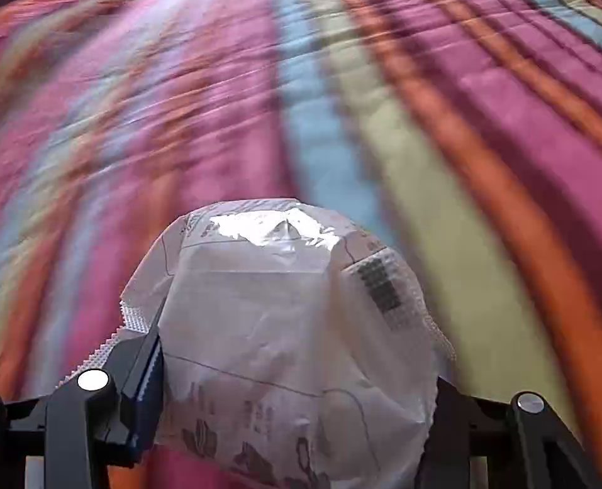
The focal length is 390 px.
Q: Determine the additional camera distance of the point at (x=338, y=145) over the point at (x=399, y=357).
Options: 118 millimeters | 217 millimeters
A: 118 millimeters
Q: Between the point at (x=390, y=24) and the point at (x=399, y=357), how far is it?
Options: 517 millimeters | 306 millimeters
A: 306 millimeters
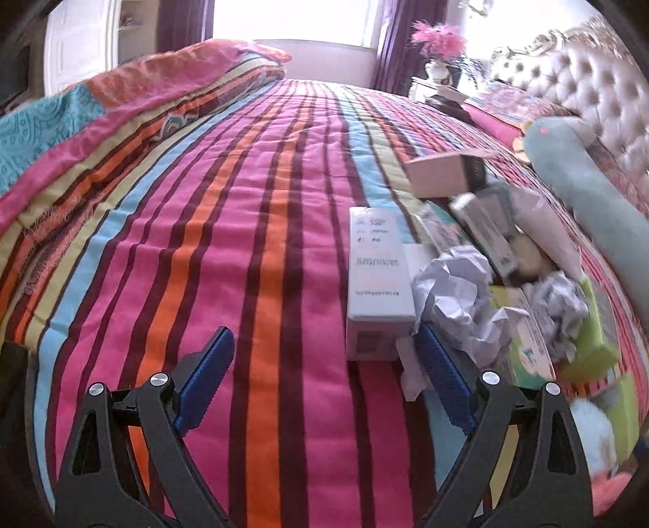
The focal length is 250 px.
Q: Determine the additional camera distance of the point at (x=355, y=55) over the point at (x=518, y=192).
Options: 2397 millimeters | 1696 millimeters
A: 1696 millimeters
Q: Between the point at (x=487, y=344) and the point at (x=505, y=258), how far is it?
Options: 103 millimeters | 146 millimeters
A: 103 millimeters
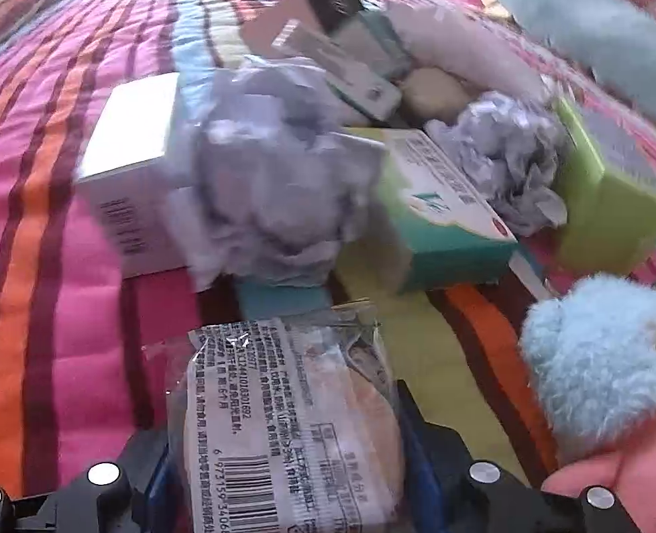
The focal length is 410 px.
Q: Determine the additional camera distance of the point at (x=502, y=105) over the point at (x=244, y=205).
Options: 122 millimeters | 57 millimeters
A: 57 millimeters
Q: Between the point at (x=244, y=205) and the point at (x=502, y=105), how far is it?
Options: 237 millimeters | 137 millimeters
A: 137 millimeters
